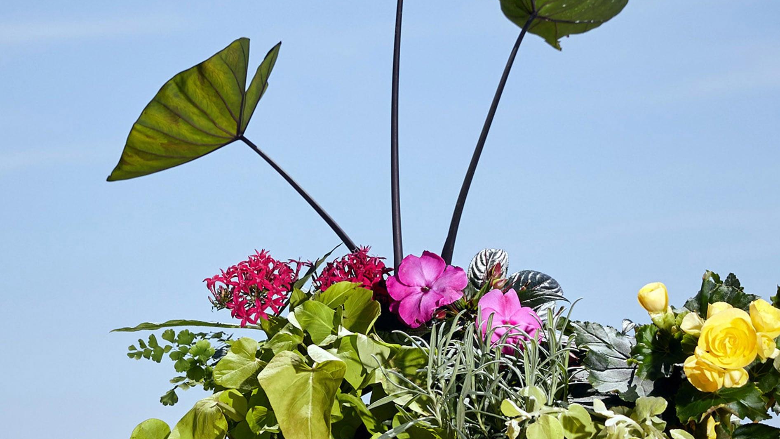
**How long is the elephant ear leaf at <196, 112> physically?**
0.7 feet

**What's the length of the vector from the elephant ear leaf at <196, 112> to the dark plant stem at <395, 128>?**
0.7 feet

